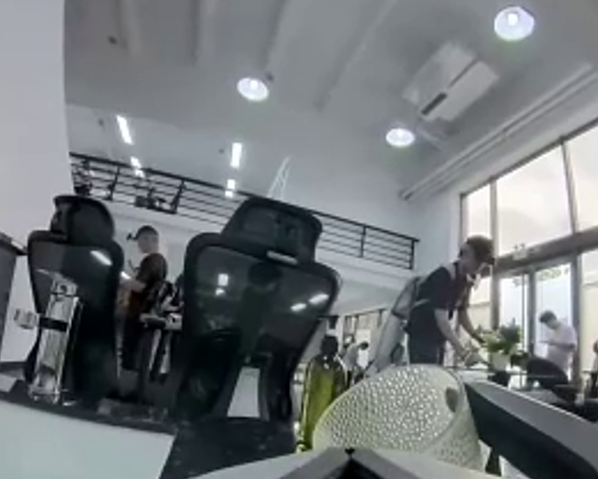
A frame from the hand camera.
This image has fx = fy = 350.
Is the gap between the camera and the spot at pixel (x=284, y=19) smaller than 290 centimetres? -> No
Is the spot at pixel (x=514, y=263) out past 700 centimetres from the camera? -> No
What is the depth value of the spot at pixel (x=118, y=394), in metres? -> Its depth is about 1.218 metres.
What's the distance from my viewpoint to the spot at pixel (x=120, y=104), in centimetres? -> Maybe 611.7 centimetres.
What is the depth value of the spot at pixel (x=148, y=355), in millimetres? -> 1182 millimetres or so.
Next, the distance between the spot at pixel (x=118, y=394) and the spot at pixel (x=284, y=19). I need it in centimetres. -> Around 558.8 centimetres, point to point.
